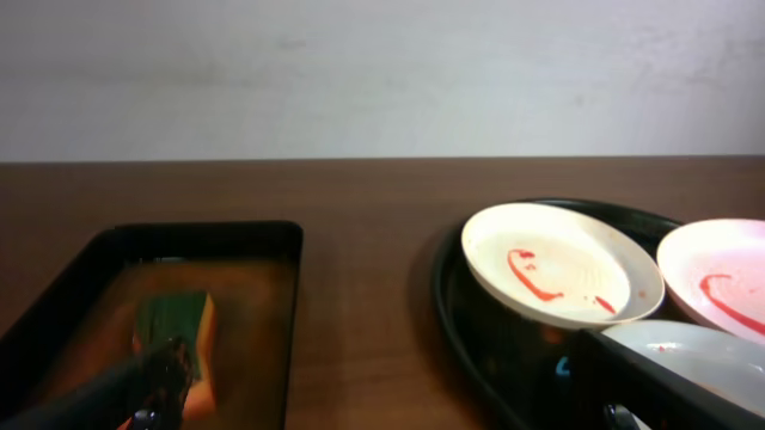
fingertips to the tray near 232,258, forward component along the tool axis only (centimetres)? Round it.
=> 26
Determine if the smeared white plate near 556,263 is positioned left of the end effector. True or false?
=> false
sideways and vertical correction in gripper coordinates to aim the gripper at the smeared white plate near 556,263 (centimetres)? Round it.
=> right: 18, down: 15
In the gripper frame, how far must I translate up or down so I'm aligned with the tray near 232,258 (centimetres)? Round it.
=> down: 14
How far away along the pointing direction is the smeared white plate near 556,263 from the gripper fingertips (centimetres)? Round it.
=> 27
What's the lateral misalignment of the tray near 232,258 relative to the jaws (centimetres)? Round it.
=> left: 15
